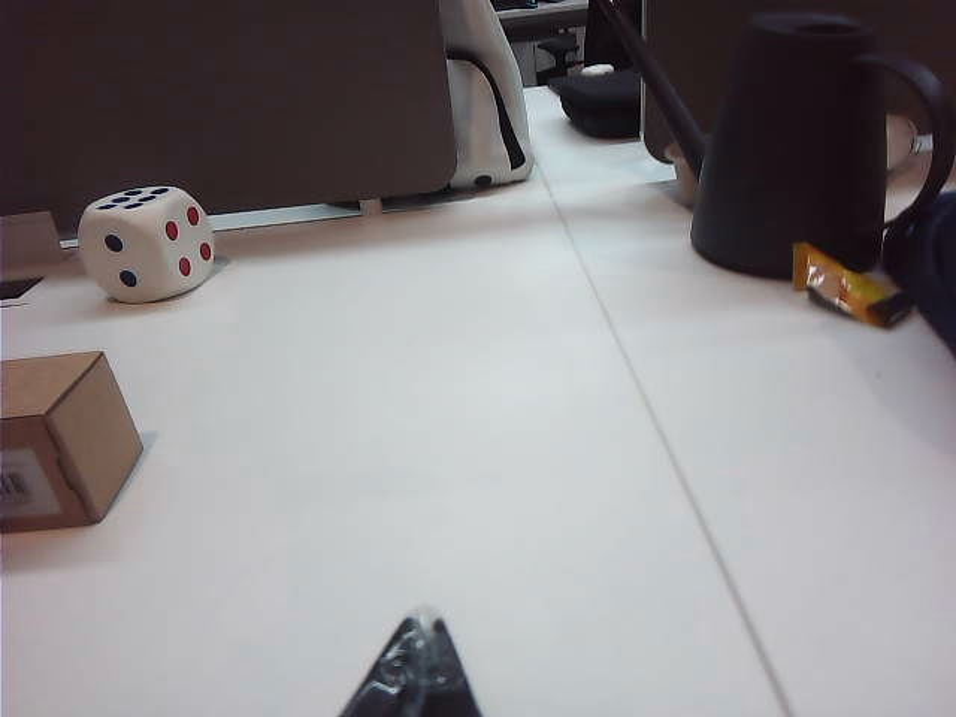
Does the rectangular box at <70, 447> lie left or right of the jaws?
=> I'd say left.
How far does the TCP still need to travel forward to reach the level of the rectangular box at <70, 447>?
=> 7.6 inches forward.
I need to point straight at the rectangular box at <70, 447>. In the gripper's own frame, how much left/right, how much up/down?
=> Move 7.8 inches left and 5.1 inches down.
